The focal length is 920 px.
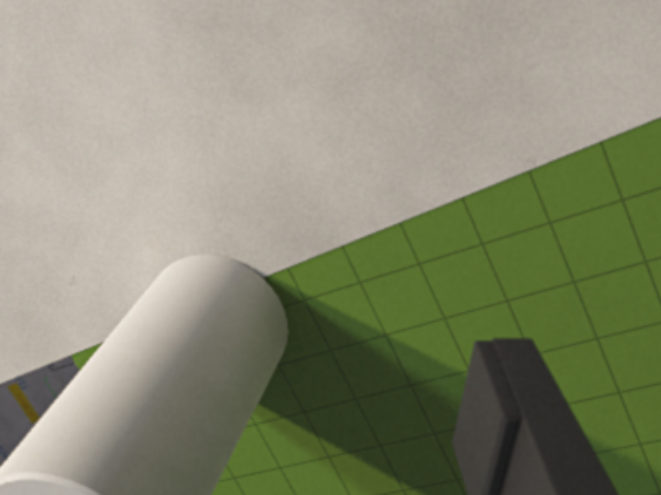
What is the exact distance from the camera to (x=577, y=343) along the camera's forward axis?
22.4cm

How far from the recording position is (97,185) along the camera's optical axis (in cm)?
23.5

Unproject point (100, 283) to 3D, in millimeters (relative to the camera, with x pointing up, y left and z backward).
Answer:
(-10, 63, -249)

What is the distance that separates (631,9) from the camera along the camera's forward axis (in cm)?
18.9

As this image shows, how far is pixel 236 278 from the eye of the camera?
0.750 ft

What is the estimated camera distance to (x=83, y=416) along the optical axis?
0.175 metres

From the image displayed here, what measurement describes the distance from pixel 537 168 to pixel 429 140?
0.080 feet

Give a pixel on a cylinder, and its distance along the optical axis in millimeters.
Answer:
(133, 449), 170 millimeters

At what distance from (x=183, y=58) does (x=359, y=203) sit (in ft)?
0.175

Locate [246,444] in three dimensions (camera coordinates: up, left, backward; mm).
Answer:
(-57, 24, -263)

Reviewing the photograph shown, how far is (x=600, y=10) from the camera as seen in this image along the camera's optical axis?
0.625 ft

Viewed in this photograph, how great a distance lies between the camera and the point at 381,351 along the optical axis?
0.238m

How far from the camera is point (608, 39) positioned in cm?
19.2
